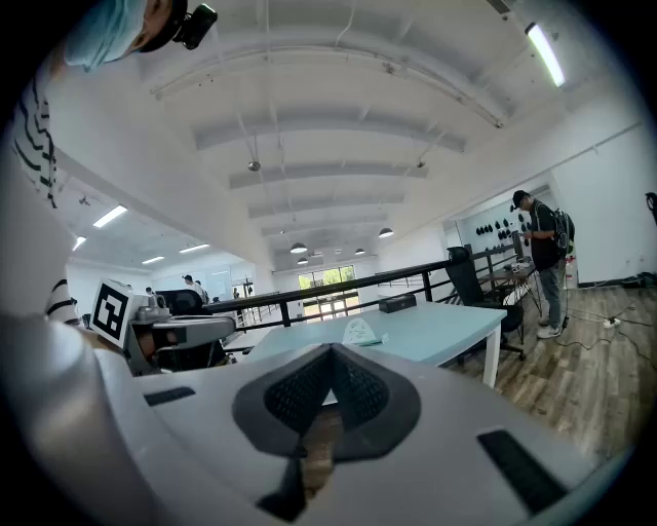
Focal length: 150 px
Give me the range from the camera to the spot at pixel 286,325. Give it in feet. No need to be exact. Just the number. 4
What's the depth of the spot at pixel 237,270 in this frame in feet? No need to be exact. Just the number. 16
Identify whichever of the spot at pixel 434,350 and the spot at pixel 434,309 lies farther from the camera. spot at pixel 434,309
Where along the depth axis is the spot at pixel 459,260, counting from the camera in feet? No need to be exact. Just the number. 4
